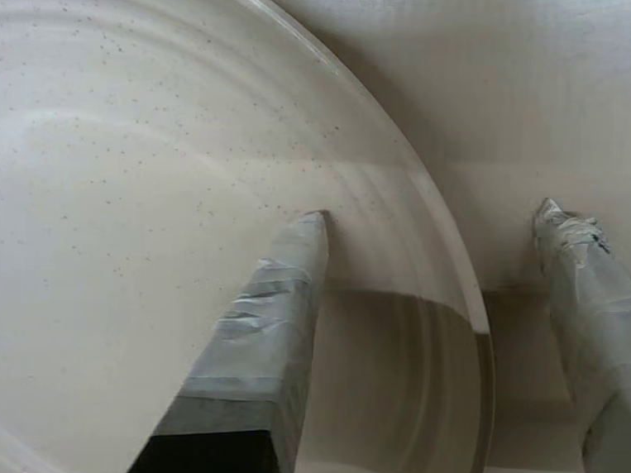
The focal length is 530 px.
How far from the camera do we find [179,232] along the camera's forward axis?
5.69 inches

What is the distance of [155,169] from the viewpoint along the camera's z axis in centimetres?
14.4

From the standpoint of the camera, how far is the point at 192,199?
143mm

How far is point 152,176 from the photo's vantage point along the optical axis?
14.4cm

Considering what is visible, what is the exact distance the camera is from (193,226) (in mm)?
143

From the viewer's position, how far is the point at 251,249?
139 millimetres

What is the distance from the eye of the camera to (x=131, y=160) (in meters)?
0.143

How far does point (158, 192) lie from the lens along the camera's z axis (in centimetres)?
14.5
